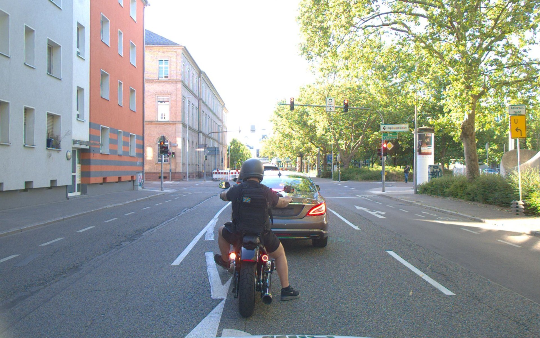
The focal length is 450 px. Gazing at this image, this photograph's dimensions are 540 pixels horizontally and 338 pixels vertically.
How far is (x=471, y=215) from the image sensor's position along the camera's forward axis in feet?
50.5

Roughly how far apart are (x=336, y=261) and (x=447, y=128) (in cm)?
1615

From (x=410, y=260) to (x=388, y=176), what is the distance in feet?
150

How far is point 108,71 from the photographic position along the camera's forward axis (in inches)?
956

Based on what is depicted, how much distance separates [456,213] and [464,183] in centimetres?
478

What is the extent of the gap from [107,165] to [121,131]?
3059 millimetres

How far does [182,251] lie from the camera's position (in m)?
8.47

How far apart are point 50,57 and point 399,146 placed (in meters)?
49.7

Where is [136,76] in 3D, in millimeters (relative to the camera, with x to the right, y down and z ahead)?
(-8972, -5583, 29571)

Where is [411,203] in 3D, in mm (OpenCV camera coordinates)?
(6538, 1677, 21593)

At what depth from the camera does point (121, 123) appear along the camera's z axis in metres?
26.4

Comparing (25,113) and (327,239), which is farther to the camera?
(25,113)

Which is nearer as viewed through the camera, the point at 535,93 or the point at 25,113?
the point at 25,113

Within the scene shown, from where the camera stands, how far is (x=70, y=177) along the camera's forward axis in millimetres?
19525

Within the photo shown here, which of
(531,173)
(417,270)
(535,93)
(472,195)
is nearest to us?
(417,270)

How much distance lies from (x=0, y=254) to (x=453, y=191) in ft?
62.8

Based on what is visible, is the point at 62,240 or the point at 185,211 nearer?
the point at 62,240

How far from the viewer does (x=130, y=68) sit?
1109 inches

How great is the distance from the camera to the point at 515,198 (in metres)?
16.1

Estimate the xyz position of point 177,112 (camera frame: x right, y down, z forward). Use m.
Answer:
(-10.33, -5.38, 48.12)

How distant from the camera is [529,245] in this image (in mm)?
9713

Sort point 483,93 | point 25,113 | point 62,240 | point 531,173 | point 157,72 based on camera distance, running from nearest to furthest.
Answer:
point 62,240
point 25,113
point 531,173
point 483,93
point 157,72

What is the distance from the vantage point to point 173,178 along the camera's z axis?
47995 millimetres
